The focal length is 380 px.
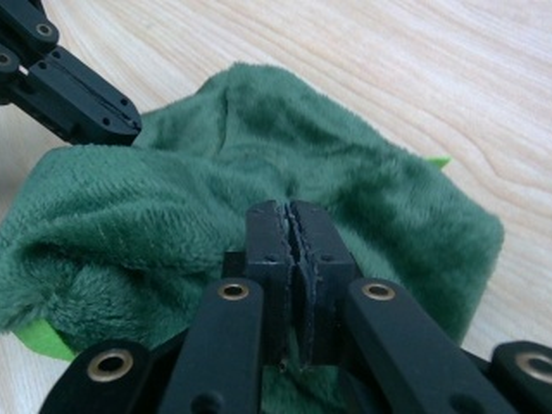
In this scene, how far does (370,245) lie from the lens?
4.25 inches

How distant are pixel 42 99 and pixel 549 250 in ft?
0.68

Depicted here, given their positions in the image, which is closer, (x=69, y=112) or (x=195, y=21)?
(x=69, y=112)

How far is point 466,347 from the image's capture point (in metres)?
0.15

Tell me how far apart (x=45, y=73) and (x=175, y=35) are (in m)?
0.21

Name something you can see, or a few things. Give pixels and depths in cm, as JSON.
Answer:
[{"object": "bright green tag", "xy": [45, 338], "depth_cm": 8.9}]

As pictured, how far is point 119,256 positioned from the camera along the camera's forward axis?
0.290 feet

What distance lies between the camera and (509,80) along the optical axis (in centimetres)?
22.4

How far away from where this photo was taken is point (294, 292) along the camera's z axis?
8.4 centimetres

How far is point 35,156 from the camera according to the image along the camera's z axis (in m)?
0.25

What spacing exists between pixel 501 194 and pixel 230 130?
0.430 ft

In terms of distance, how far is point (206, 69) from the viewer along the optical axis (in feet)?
0.90

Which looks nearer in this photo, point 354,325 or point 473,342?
point 354,325

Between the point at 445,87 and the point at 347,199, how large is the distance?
0.500 feet

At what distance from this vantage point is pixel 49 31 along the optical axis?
127mm

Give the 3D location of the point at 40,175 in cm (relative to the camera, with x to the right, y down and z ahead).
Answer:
(-6.1, -0.8, 9.3)

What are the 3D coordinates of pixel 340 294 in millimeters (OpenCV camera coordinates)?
(13, 18, 77)

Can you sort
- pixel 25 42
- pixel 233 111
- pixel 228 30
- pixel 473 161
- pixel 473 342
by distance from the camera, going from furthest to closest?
pixel 228 30 → pixel 473 161 → pixel 233 111 → pixel 473 342 → pixel 25 42
